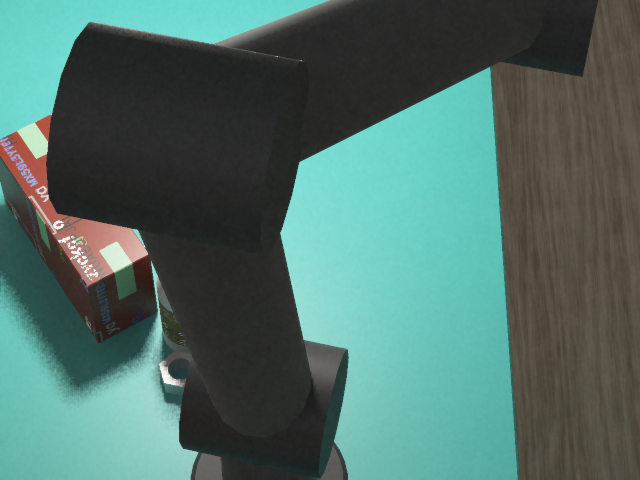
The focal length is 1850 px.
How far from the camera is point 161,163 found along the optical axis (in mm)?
858

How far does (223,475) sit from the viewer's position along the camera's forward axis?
1.455m

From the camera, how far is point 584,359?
2.657m

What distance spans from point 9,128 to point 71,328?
0.747 feet

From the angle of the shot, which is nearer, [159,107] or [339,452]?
[159,107]

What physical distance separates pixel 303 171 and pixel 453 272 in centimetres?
17.2

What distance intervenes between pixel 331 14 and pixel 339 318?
642mm

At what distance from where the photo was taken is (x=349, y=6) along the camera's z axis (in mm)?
1008

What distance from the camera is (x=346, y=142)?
170.9cm

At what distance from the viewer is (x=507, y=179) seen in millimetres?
2830

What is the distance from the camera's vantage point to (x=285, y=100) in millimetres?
862

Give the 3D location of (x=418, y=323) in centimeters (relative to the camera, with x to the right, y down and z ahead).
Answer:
(8.5, 7.2, 160.3)

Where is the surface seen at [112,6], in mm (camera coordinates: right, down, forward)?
(-202, -227, 1799)

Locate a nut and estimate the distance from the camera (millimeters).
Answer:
(170, 367), 1567 millimeters

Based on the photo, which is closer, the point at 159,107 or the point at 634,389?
the point at 159,107

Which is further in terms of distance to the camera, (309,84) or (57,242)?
(57,242)

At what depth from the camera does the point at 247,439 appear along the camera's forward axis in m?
1.330

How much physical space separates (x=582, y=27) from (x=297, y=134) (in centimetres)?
31.0
